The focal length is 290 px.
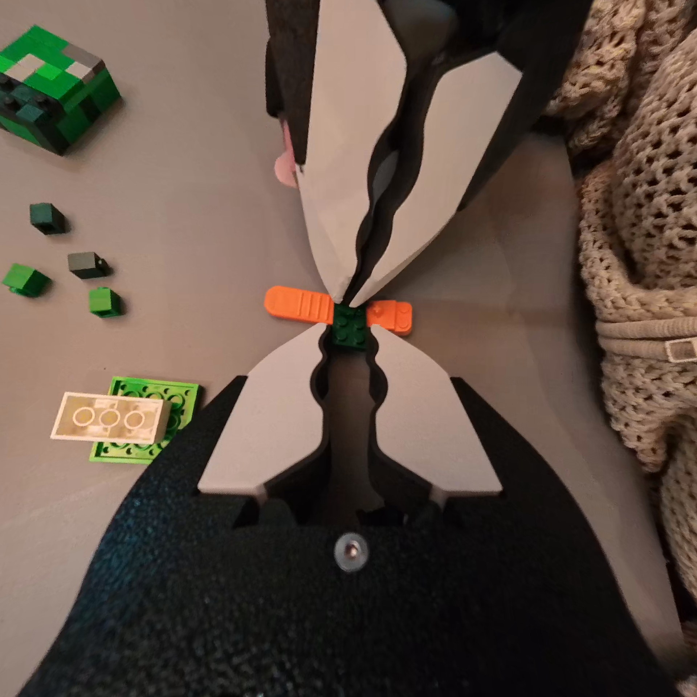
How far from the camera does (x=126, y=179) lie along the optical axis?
0.478 feet

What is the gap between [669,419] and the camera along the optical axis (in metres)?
0.138

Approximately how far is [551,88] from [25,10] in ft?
0.868

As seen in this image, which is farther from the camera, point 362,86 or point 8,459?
point 8,459

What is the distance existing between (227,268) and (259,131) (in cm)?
8.9

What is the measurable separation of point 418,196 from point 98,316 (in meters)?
0.140

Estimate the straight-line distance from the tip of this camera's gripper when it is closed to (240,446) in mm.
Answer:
84

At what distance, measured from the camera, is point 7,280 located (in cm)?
11.7

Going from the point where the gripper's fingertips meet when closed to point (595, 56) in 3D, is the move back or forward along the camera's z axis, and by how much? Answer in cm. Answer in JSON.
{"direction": "forward", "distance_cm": 3.1}

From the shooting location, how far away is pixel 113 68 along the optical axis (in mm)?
159

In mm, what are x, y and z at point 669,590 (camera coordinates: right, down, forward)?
(164, 123, 149)

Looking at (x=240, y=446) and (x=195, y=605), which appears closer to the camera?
(x=195, y=605)

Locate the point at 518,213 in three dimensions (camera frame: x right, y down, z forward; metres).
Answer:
(0.113, -0.090, 0.195)

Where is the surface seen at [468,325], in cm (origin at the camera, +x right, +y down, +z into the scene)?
(6.8, -1.3, 16.6)

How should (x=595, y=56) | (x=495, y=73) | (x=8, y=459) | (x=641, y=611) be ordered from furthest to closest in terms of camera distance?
(x=595, y=56)
(x=641, y=611)
(x=8, y=459)
(x=495, y=73)

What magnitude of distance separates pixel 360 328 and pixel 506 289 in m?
0.104

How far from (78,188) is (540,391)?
25.8 centimetres

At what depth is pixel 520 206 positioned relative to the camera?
19.7cm

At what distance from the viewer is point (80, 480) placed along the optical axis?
0.369 feet

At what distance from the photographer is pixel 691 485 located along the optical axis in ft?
0.435

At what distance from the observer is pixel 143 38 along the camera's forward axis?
0.168 m

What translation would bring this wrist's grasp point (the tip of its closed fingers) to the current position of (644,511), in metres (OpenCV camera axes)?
(0.160, 0.097, 0.014)

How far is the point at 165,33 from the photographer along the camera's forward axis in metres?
0.172

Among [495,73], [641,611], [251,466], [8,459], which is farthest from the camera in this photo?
[641,611]

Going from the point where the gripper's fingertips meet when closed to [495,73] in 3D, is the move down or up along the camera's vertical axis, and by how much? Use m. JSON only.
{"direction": "up", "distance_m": 0.073}

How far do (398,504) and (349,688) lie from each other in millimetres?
39

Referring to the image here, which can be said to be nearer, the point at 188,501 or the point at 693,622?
the point at 188,501
